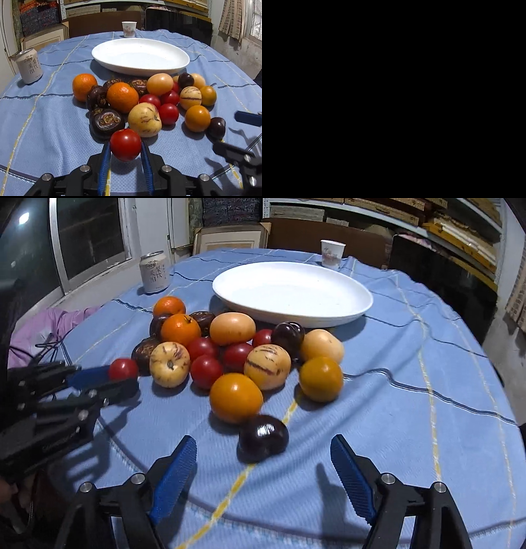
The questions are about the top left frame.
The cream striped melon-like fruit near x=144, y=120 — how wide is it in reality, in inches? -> The cream striped melon-like fruit near x=144, y=120: about 1.5 inches.
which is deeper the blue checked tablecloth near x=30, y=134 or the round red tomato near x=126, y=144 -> The blue checked tablecloth is further away.
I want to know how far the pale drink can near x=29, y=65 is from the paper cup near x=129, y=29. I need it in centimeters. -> 47.0 centimeters
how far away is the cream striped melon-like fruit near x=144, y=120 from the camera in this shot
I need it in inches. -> Looks like 5.3 inches.
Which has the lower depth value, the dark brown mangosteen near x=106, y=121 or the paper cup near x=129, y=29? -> The dark brown mangosteen, by the look of it.
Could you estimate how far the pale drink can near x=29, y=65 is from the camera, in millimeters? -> Its depth is about 234 millimeters.
